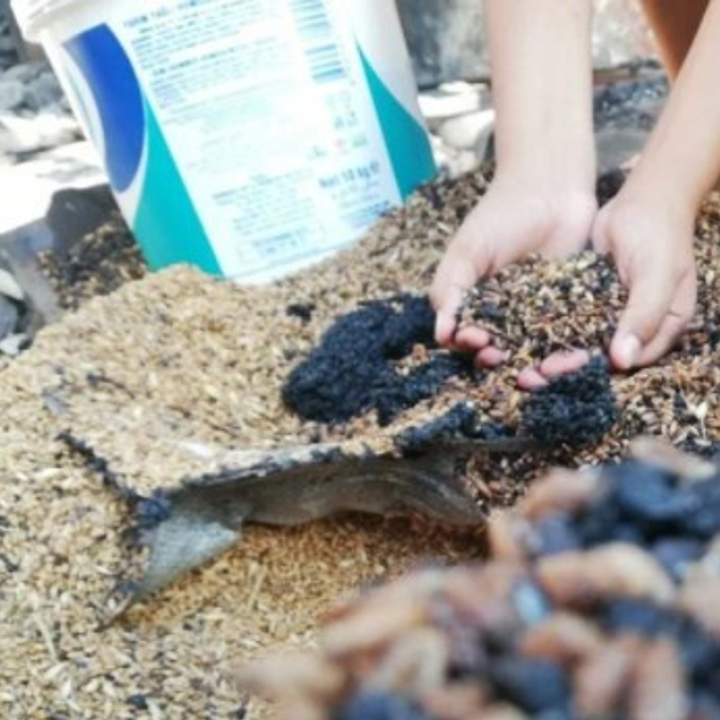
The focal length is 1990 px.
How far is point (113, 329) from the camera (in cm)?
144.5
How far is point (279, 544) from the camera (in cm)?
132.8
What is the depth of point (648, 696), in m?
0.768
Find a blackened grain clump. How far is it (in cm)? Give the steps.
Location: (371, 365)
Opposite edges: (284, 402), (433, 338)
Size in pixels = √((433 − 284)² + (402 − 338)²) = 162 px
Real size ≈ 11.3 cm
Depth = focal length × real size / size in pixels = 1990 × 11.3 / 162 = 138.8 cm
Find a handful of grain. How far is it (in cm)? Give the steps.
Location: (548, 306)
Opposite edges: (458, 321), (625, 294)
Size in pixels = √((625 − 458)² + (321 − 294)²) = 169 px
Real size ≈ 11.4 cm
Depth = focal length × real size / size in pixels = 1990 × 11.4 / 169 = 134.2 cm
